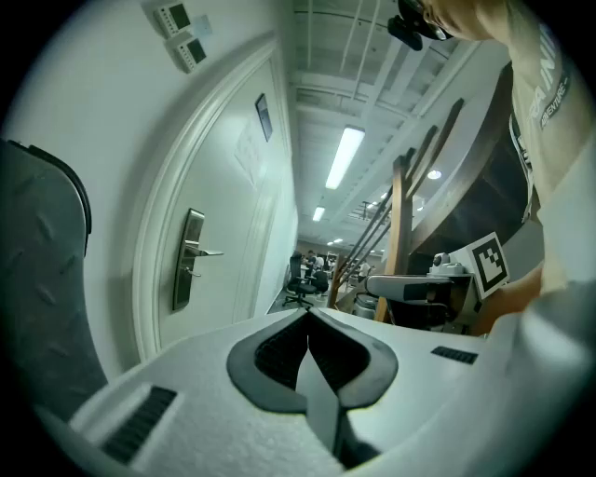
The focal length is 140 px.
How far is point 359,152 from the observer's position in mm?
1685

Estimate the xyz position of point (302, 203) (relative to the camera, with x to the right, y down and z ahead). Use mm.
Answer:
(19, -887, 3516)

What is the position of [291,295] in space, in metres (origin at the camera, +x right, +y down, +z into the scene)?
(-0.245, 1.353, 3.160)

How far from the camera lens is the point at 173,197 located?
29.3 centimetres

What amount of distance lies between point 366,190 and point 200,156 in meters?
2.568

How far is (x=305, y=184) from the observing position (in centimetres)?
301.5

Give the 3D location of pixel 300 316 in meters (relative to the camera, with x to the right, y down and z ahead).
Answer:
(-0.001, 0.057, 0.095)

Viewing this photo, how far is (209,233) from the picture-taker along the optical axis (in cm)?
49.6

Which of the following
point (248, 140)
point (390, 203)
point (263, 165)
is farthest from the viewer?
point (390, 203)

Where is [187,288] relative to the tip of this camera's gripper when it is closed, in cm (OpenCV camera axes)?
(-40.0, 11.9, 28.2)

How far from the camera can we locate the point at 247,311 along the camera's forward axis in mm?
1084

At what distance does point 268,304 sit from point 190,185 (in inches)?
82.29

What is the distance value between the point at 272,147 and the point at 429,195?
7.556 ft

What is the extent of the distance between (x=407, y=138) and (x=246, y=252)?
1.784m

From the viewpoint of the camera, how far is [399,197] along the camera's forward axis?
1240 millimetres

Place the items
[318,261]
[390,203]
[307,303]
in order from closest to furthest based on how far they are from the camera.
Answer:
[390,203] → [307,303] → [318,261]

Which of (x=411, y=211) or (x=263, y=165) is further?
(x=411, y=211)

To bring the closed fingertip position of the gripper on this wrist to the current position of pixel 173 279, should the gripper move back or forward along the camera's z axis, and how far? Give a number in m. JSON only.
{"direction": "forward", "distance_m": 0.228}

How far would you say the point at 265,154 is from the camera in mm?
838

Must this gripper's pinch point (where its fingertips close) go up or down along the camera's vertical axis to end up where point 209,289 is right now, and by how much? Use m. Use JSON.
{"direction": "down", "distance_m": 0.173}

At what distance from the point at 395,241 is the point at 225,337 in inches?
58.05

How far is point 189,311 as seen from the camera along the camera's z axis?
0.412 metres

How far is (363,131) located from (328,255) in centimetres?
284.4

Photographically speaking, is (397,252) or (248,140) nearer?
(248,140)

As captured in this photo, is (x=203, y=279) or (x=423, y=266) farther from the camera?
(x=423, y=266)

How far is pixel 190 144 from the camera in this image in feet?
0.922

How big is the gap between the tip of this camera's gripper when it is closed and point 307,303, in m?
3.156
